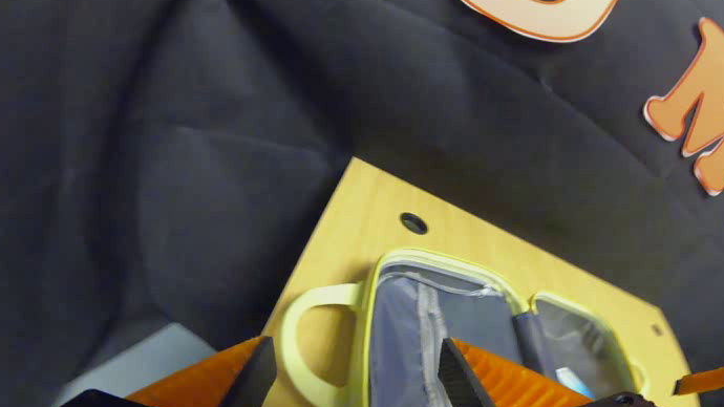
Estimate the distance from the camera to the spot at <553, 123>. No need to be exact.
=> 49 centimetres.
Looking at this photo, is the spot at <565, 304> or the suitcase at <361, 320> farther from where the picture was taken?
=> The spot at <565, 304>.
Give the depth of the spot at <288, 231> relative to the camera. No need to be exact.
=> 71 centimetres.
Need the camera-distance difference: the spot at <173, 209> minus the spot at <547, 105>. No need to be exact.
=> 11 centimetres.
